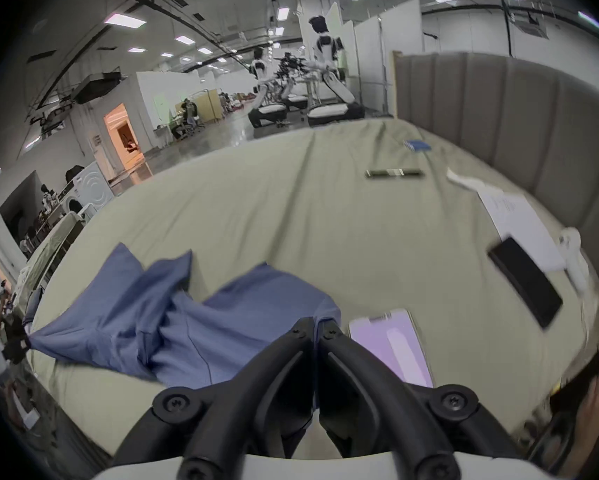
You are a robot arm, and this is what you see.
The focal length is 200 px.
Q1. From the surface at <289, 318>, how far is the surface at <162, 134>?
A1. approx. 776.5 centimetres

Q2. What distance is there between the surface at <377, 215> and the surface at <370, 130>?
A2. approx. 55.6 centimetres

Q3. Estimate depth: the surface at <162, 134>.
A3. approx. 516.7 centimetres

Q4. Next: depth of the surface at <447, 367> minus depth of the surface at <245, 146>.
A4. approx. -68.8 centimetres

